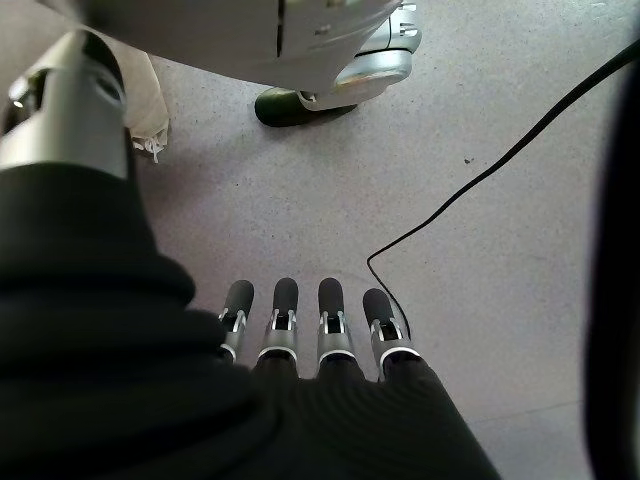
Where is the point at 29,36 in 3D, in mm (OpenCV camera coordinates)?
(-259, -181, 309)

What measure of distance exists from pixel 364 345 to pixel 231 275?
0.347 metres

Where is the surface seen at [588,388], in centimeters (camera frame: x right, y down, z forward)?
(68.3, 38.7, 75.5)

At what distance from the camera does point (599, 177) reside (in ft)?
2.038

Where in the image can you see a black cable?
(518,147)

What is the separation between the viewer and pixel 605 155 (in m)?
0.610

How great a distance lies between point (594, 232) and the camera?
65.1 centimetres

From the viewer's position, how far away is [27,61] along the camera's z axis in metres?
0.312

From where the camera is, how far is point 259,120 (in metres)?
0.589

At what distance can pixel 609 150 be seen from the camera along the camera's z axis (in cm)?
60.8

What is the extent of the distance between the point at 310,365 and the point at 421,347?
0.844ft

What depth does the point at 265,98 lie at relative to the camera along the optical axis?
56.2 cm

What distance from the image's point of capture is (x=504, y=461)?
0.814m

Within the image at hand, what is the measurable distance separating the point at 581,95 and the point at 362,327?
0.615 meters
